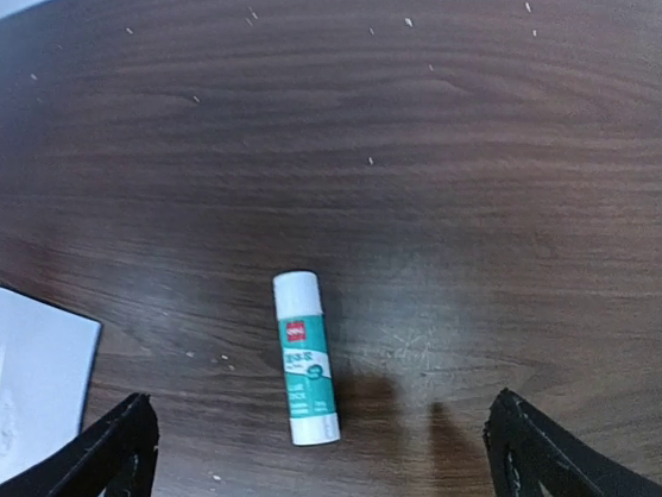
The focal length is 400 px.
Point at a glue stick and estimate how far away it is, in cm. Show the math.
Pixel: (307, 358)
Endpoints: (283, 361), (328, 355)
Span in pixels = √((328 − 283)² + (361 − 355)²) = 45 px
True span ≈ 2.2 cm
Depth = focal length × true span / span in pixels = 400 × 2.2 / 45 = 19.6 cm
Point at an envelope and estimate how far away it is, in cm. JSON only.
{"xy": [13, 391], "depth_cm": 21.9}
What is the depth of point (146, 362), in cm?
22.2
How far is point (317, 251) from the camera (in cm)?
23.3
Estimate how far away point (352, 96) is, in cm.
27.4
